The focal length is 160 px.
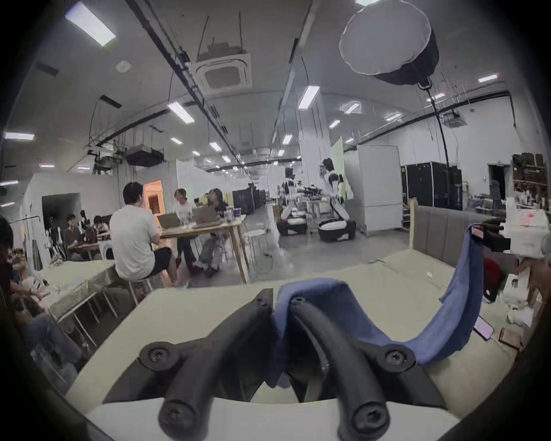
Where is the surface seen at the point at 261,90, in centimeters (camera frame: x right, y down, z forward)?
(-53.3, -476.0, 474.6)

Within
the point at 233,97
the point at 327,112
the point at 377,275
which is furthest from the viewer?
the point at 327,112

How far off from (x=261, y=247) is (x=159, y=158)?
6072 mm

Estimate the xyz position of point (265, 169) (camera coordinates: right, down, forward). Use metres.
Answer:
(-0.529, -2.634, 8.154)

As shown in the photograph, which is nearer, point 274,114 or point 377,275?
point 377,275

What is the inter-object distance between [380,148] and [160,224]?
3961mm

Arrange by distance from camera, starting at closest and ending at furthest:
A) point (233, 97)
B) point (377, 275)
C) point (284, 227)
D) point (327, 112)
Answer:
point (377, 275), point (284, 227), point (233, 97), point (327, 112)

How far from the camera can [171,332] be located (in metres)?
0.519

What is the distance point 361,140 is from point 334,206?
25.110 ft

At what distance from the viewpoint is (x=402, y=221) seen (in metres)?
2.828

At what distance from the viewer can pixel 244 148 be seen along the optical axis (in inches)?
331.97

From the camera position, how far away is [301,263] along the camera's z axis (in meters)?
2.220

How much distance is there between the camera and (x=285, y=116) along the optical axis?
6.253 metres

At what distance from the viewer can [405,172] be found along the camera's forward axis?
344.1cm

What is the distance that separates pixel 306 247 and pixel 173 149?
8.146 m

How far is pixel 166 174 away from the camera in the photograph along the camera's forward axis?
568.3 centimetres

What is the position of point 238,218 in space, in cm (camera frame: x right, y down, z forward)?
(-45.5, -2.4, 193.4)

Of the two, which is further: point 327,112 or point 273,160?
point 273,160

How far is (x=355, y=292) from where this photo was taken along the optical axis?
0.720m

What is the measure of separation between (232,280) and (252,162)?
7.245 meters

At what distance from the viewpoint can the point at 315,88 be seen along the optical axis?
2.881 meters

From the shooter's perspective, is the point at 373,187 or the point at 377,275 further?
the point at 373,187

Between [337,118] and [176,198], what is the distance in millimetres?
7750
